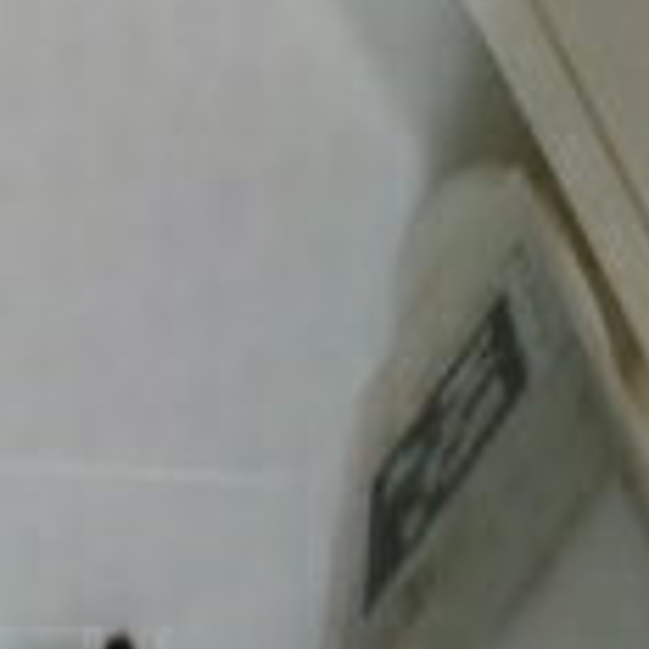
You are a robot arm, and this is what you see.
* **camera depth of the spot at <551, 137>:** 11.7 cm.
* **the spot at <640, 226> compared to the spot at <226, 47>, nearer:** The spot at <640, 226>.
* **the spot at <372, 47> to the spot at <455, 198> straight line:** 1.9 cm.
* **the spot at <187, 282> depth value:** 15.2 cm.
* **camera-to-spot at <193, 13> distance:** 14.5 cm.
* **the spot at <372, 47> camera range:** 14.3 cm.
